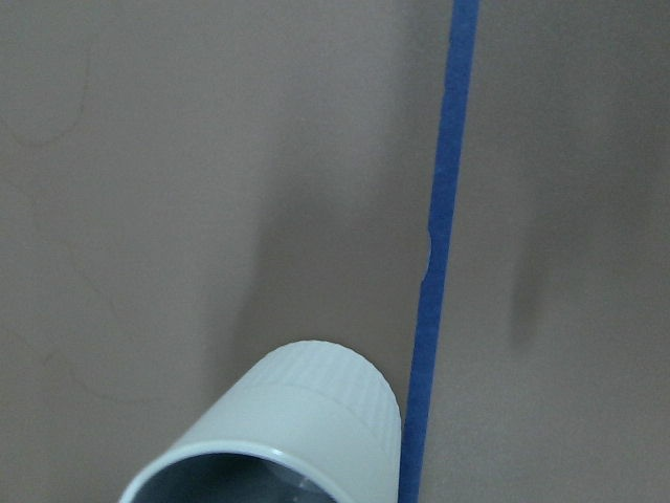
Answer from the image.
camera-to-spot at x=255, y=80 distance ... 211 mm
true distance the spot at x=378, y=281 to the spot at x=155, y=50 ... 144 mm
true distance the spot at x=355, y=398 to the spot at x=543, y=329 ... 86 mm
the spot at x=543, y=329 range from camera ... 204 mm
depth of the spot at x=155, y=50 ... 218 mm
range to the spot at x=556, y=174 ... 195 mm
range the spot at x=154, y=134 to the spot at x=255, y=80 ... 55 mm
